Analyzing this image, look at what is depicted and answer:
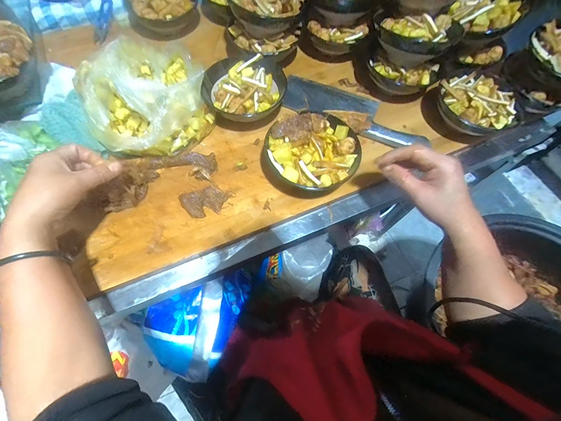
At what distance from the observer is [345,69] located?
21.98 inches

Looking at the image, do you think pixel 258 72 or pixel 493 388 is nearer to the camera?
pixel 493 388

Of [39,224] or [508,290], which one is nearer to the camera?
[39,224]

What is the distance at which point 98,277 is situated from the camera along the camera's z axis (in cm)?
34.2

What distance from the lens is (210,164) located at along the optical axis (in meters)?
0.401

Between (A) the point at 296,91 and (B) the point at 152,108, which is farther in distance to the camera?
(A) the point at 296,91

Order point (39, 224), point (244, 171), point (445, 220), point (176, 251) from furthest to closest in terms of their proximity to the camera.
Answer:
point (244, 171)
point (176, 251)
point (445, 220)
point (39, 224)

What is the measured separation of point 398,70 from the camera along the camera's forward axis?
47.6cm

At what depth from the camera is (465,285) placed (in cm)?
33.0

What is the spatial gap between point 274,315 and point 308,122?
1.725 feet

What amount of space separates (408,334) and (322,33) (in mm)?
517

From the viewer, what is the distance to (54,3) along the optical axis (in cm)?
54.2

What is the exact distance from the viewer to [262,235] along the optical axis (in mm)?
387

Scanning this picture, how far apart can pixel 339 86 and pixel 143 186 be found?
38.8cm

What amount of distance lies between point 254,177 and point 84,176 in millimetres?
204

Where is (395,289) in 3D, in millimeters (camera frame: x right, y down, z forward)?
(483, 328, 1160)

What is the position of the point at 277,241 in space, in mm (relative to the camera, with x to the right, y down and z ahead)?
(-5, 42, 382)

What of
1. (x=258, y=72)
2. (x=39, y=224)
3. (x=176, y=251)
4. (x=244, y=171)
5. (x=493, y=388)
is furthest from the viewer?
(x=258, y=72)

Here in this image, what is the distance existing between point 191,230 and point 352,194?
0.234 m

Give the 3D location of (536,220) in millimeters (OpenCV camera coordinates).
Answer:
(626, 26, 679)

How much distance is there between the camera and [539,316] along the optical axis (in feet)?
1.012

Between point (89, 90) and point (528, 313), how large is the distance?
592 mm

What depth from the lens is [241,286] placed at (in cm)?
53.6
